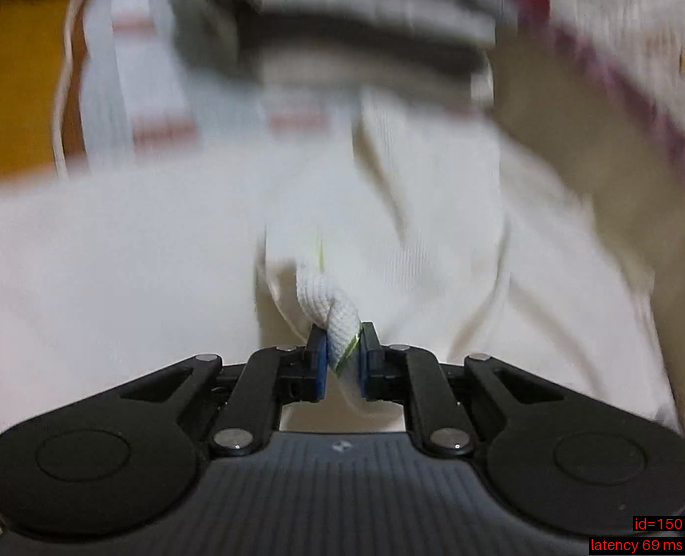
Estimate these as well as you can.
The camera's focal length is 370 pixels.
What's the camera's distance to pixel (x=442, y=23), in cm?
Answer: Maybe 32.6 centimetres.
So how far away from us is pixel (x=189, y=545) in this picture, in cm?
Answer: It's about 3.9 centimetres away.
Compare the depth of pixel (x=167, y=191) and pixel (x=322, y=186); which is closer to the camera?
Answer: Pixel (x=167, y=191) sits closer.
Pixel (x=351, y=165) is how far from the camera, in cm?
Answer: Maybe 33.0 centimetres.
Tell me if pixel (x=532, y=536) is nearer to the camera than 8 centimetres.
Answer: Yep
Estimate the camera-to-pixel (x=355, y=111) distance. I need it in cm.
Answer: About 36.9 centimetres from the camera.
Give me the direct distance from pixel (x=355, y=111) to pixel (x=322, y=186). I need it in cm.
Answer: I get 12.2 centimetres.
